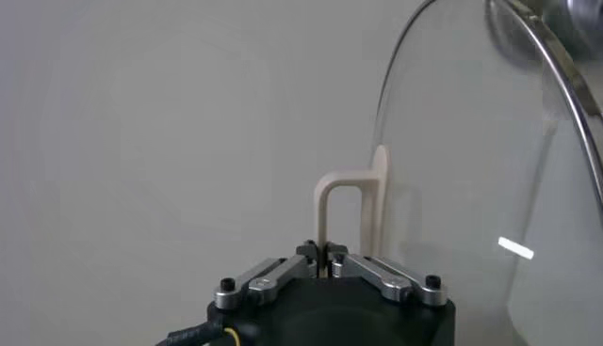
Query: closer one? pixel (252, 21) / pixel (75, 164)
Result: Pixel (252, 21).
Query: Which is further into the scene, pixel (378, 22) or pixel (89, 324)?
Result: Pixel (89, 324).
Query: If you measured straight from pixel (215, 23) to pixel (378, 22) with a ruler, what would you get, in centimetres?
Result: 26.3 cm.
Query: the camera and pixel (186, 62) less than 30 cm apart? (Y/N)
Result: N.
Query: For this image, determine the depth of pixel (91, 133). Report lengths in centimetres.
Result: 57.9 cm.
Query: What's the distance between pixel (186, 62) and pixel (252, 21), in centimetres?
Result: 13.5 cm.
